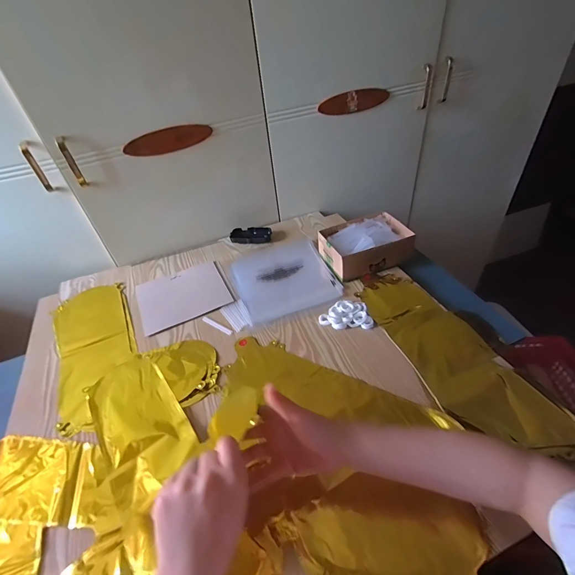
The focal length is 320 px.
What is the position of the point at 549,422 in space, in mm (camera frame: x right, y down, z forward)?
(384, 198, 468)

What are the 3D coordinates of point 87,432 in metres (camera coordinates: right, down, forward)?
(-0.322, 0.233, 0.513)

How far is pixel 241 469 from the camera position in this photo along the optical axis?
288mm

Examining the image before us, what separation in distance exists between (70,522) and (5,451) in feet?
0.625

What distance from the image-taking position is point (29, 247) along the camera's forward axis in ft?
2.713

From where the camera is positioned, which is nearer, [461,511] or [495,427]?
[461,511]

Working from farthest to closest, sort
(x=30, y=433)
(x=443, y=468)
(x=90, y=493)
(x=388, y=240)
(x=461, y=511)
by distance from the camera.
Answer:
1. (x=388, y=240)
2. (x=30, y=433)
3. (x=90, y=493)
4. (x=461, y=511)
5. (x=443, y=468)

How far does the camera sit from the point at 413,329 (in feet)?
1.984

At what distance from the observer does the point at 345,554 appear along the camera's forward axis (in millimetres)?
374

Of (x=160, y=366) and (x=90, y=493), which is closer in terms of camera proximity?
(x=90, y=493)

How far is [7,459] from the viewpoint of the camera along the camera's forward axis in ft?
1.631

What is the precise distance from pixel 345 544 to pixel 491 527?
0.582 ft

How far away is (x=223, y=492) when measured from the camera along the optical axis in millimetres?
268

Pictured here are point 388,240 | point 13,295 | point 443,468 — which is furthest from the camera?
point 13,295

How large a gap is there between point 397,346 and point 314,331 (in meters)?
0.157

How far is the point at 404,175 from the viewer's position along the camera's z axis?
1.057 metres

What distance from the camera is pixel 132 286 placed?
784mm

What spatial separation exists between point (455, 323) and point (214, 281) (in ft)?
1.734

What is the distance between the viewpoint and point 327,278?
73.5cm

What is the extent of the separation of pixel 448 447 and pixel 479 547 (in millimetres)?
129

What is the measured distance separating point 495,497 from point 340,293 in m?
0.429

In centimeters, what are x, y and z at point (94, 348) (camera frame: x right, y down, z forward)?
(-38.8, 12.3, 64.2)

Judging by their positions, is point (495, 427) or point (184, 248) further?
point (184, 248)
